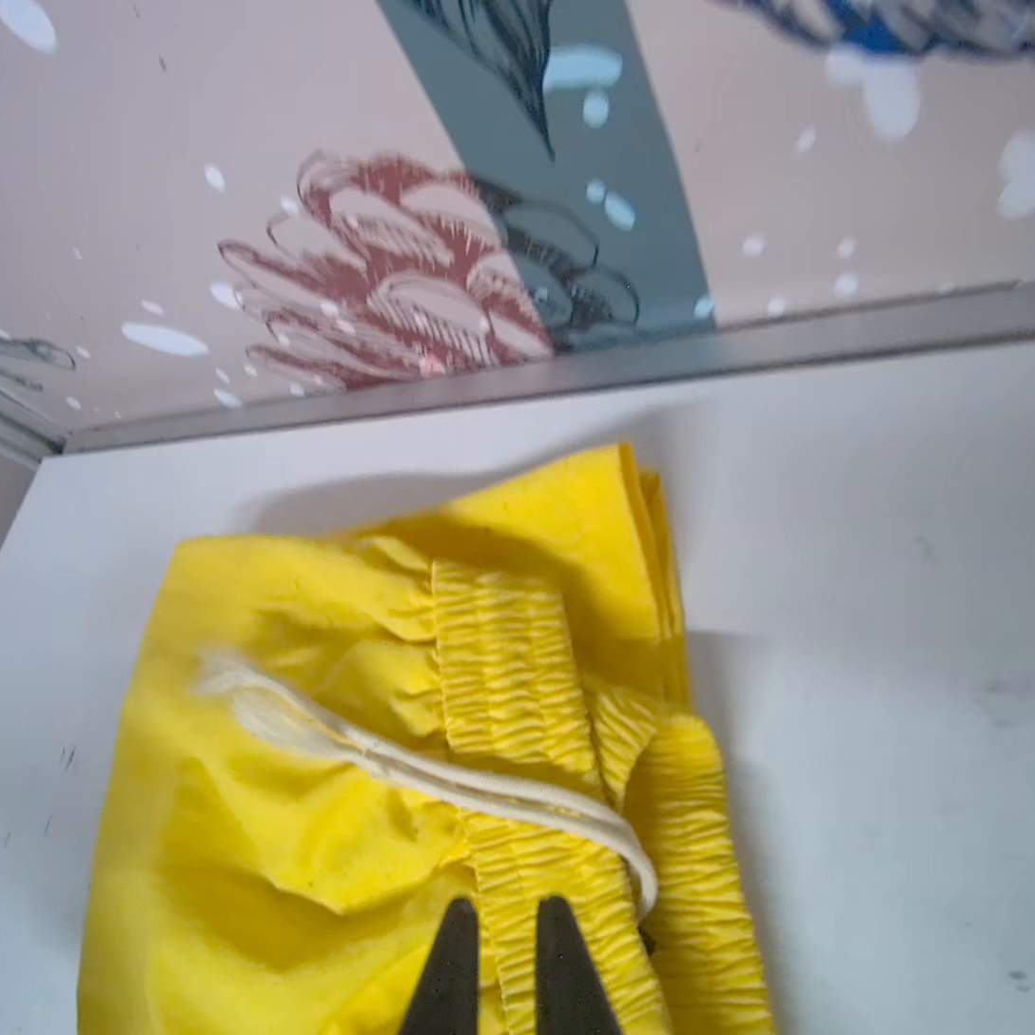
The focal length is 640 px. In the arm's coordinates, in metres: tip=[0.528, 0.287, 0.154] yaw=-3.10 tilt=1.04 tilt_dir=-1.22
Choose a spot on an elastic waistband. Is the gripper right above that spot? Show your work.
Elastic waistband: pixel (515, 693)
Spot straight below the gripper: (686, 931)
Offset right in the picture ~ -0.040 m
Offset up in the picture ~ 0.065 m
Picture right, in the arm's axes = (cos(yaw), sin(yaw)) = (cos(-3.10), sin(-3.10)) = (-0.999, -0.042)
Picture up, in the arm's axes = (-sin(yaw), cos(yaw)) = (0.042, -0.999)
Move = offset right * picture right + offset up * picture up = -0.040 * (-0.999, -0.042) + 0.065 * (0.042, -0.999) = (0.043, -0.063) m
Target = tip + move = (0.528, 0.287) + (0.043, -0.063) = (0.571, 0.224) m
Distance to move = sqrt(0.043**2 + (-0.063)**2) = 0.076 m
Lined up (within 0.02 m)? 0.076 >= 0.02, so no
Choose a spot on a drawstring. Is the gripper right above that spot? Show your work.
Drawstring: pixel (436, 776)
Spot straight below the gripper: (686, 931)
Offset right in the picture ~ -0.064 m
Offset up in the picture ~ 0.041 m
Picture right, in the arm's axes = (cos(yaw), sin(yaw)) = (cos(-3.10), sin(-3.10)) = (-0.999, -0.042)
Picture up, in the arm's axes = (-sin(yaw), cos(yaw)) = (0.042, -0.999)
Move = offset right * picture right + offset up * picture up = -0.064 * (-0.999, -0.042) + 0.041 * (0.042, -0.999) = (0.066, -0.038) m
Target = tip + move = (0.528, 0.287) + (0.066, -0.038) = (0.594, 0.249) m
Distance to move = sqrt(0.066**2 + (-0.038)**2) = 0.076 m
Lined up (within 0.02 m)? 0.076 >= 0.02, so no
